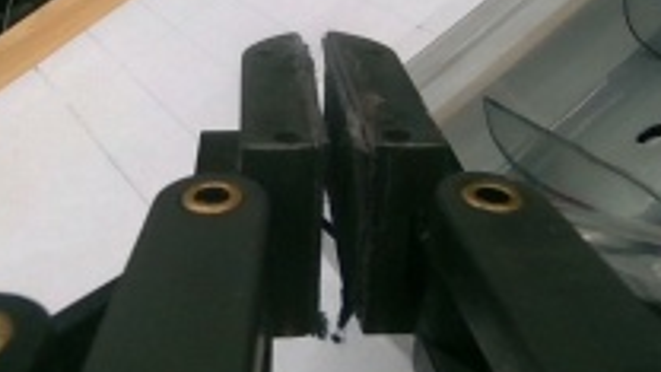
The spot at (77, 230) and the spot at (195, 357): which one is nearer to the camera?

The spot at (195, 357)

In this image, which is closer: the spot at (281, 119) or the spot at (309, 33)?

The spot at (281, 119)

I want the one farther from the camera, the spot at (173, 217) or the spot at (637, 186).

The spot at (637, 186)

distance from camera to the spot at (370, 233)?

9.2cm

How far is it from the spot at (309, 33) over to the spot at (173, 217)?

21.7cm

